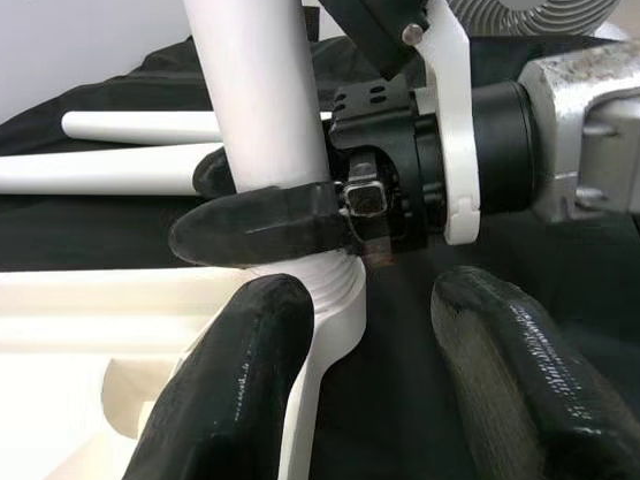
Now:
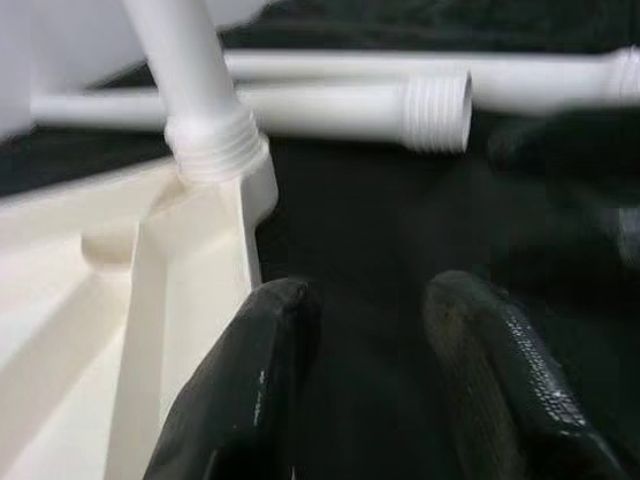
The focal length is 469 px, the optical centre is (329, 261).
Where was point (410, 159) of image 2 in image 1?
hidden
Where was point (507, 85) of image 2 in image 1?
hidden
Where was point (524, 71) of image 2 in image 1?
hidden
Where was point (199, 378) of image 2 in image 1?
on the gripper
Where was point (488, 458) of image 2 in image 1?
on the gripper
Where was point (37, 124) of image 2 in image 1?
out of view
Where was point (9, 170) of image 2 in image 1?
out of view
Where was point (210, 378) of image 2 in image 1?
on the gripper
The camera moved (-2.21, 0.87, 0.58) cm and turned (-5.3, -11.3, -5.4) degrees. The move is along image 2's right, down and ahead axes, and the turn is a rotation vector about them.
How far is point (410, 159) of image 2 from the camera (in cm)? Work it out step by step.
Match in image 1: hidden, so can't triangulate
Estimated depth ≈ 28.8 cm
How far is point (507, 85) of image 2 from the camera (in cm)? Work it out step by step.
Match in image 1: hidden, so can't triangulate
Estimated depth ≈ 29.9 cm
